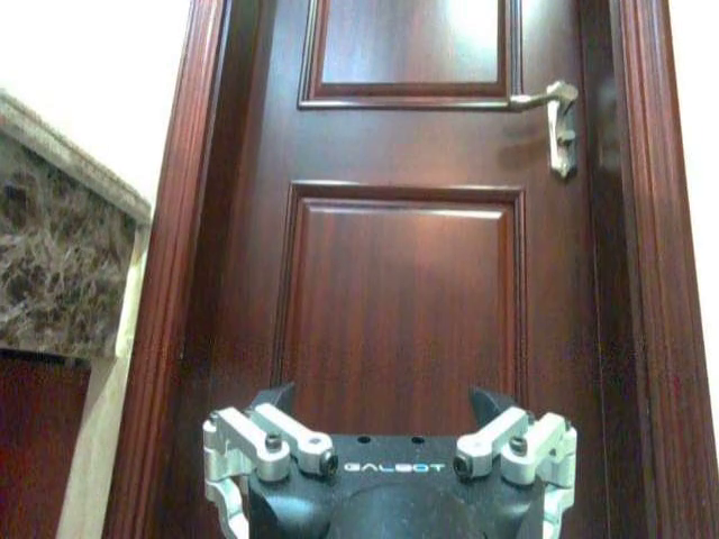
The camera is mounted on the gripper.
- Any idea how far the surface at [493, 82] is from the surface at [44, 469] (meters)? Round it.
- Roughly 0.86 m.
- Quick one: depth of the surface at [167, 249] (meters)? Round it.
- The depth is 0.58 m.
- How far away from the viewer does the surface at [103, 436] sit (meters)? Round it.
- Looks like 0.57 m.
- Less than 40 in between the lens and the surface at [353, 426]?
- yes
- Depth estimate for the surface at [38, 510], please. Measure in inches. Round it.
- I'd say 20 in.
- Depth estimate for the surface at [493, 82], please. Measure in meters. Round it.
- 0.70 m from the camera.
